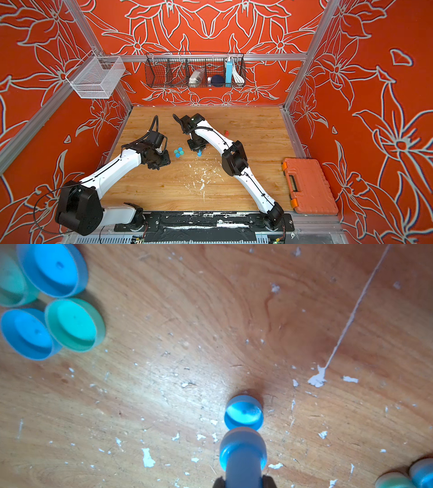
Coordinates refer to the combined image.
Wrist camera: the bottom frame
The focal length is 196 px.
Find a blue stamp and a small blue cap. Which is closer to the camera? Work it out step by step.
Blue stamp: at (243, 466), depth ≈ 9.1 cm
Small blue cap: at (244, 413), depth ≈ 12.6 cm
Compare the depths: 9.1 < 12.6
Closer: blue stamp
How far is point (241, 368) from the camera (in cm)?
12.2
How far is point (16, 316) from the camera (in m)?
0.109
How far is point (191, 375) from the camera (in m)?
0.124
